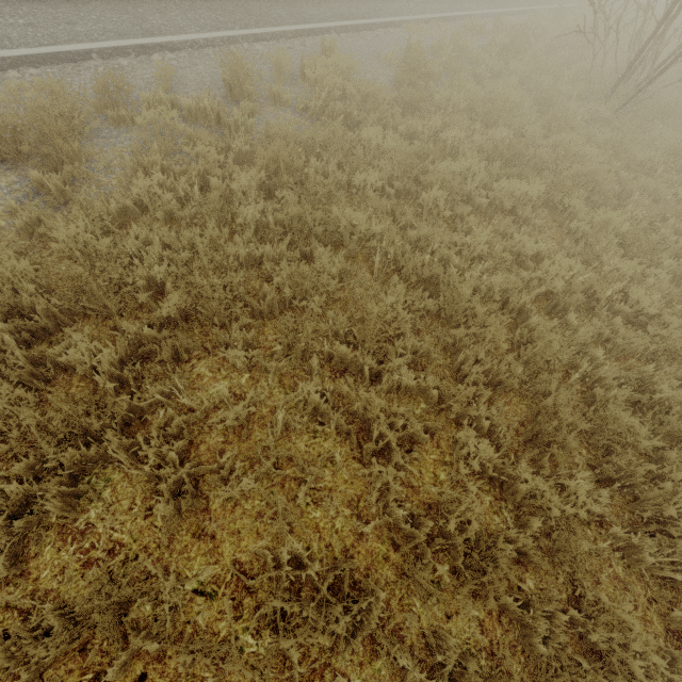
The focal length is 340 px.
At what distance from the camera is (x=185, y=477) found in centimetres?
252

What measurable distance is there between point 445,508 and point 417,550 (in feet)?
1.35

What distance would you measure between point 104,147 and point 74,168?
751mm

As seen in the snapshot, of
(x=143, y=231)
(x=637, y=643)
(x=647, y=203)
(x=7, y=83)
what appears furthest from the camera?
(x=647, y=203)

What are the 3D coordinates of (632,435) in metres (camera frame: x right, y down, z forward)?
(2.81, 0.91, 3.29)

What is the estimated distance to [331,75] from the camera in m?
5.96

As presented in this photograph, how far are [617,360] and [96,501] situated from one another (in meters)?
5.71

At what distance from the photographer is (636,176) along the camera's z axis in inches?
286

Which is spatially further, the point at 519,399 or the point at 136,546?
the point at 519,399

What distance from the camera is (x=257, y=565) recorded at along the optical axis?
2594 mm

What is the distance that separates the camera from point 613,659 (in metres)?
2.45

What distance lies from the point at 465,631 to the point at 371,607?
2.78 feet

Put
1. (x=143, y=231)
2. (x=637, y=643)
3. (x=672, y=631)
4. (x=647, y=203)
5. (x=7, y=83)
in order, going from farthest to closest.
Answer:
1. (x=647, y=203)
2. (x=7, y=83)
3. (x=143, y=231)
4. (x=672, y=631)
5. (x=637, y=643)

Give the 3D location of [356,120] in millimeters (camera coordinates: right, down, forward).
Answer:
(296, -4220, 6539)

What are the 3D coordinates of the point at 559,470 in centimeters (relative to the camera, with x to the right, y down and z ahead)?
(207, 123, 323)

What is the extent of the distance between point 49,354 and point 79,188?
2616 millimetres

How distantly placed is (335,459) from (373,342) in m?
1.33

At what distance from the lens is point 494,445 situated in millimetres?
3254

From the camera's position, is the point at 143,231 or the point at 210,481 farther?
the point at 143,231

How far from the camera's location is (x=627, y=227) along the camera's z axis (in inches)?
208

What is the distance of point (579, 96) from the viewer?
8828mm

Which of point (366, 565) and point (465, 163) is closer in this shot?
point (366, 565)

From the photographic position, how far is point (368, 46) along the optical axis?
889 centimetres
